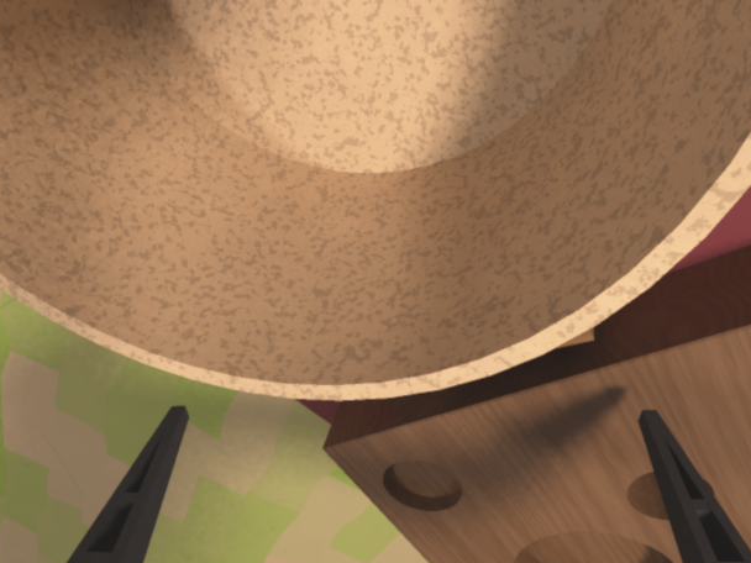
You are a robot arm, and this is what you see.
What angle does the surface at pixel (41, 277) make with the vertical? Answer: 3°
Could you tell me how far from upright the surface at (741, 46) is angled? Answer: 6°
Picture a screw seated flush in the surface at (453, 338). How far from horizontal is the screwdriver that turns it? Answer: 3°
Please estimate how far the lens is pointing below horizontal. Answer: 52°
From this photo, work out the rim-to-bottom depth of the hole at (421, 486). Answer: 0.2 inches
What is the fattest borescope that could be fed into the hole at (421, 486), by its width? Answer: 1.0 inches
